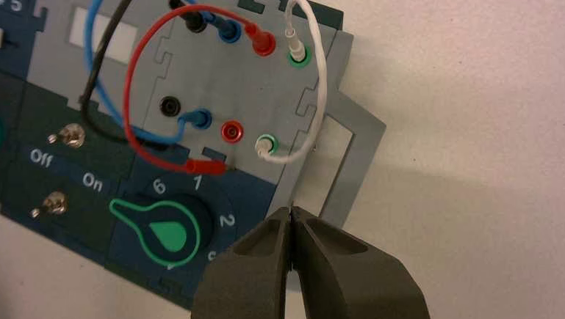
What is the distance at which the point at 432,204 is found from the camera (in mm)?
196

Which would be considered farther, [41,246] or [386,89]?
[41,246]

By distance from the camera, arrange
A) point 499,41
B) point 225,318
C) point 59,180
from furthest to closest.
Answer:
point 59,180 > point 499,41 > point 225,318

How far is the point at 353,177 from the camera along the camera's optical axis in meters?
0.191

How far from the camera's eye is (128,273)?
0.727 feet

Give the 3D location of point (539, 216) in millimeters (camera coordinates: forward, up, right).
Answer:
(187, -34, 151)

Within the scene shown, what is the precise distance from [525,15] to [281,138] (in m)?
0.155

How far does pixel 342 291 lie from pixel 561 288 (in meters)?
0.196

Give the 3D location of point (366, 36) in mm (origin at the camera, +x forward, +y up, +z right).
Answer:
(196, 76, 52)

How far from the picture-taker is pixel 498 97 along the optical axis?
0.615 feet

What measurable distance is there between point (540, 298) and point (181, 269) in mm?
226

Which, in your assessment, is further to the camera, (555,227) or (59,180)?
(59,180)

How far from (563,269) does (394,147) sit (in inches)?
4.71

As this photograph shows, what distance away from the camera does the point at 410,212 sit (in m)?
0.198

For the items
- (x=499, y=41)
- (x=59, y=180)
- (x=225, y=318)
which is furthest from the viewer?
(x=59, y=180)

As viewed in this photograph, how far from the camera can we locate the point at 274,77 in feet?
0.632

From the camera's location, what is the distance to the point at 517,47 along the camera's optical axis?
0.185 metres

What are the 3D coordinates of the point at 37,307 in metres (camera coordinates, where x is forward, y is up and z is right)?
(0.241, -0.121, -0.199)

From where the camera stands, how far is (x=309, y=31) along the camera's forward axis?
7.35 inches

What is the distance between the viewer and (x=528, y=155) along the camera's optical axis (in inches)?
7.33

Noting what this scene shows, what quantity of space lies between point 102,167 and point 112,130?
0.093 feet

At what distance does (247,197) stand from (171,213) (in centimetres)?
4.8

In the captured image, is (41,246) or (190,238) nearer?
(190,238)
